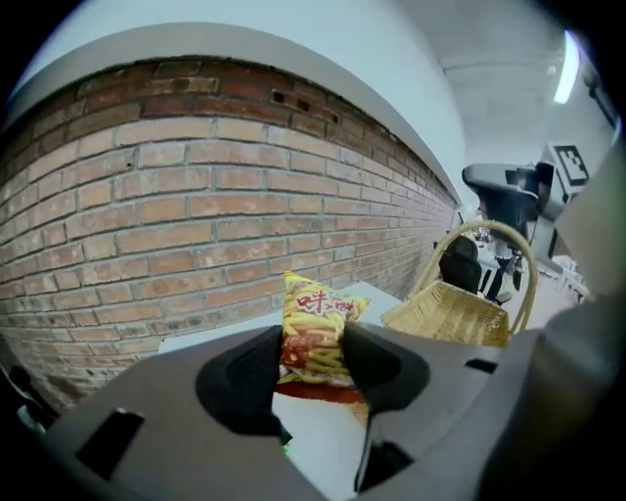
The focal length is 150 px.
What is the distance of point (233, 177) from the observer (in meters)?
0.292

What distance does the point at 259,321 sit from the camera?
41.0cm

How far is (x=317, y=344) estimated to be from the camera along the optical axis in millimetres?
84

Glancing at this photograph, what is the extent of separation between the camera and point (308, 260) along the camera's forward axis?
475 mm

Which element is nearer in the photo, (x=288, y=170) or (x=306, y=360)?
(x=306, y=360)

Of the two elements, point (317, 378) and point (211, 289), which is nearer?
point (317, 378)

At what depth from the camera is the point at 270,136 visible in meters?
0.302

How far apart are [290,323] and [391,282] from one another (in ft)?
3.264

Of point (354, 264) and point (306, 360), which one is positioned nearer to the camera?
point (306, 360)

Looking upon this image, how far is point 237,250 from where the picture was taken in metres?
0.344

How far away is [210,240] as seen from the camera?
0.303m

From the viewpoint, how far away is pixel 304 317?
94 millimetres

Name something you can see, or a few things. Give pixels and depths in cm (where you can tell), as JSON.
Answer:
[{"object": "basket", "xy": [458, 312]}, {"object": "snack bag", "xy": [315, 327], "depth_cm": 8.9}]

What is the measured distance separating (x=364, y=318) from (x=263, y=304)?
12.60 inches

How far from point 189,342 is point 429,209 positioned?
1657 millimetres

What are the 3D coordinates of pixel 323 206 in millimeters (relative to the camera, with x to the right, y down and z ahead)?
(38, -141, 448)

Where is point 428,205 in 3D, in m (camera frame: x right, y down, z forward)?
(0.982, -0.386, 1.011)

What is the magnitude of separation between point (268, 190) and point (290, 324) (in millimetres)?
335
